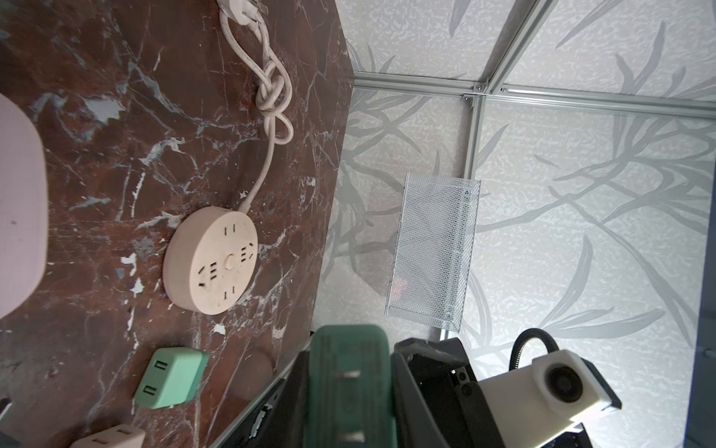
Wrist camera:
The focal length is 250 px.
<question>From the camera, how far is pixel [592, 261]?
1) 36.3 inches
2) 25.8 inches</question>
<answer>2)</answer>
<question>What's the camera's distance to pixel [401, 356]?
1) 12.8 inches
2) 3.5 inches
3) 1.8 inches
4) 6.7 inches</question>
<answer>2)</answer>
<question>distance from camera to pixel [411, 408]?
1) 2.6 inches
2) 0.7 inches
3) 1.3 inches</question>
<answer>1)</answer>
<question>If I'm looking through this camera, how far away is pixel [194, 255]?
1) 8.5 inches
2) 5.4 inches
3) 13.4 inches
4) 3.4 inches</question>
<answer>1)</answer>
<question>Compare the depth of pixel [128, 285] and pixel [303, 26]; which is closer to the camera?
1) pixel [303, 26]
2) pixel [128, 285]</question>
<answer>2)</answer>
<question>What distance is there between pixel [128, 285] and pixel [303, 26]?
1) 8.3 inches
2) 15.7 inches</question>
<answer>2)</answer>
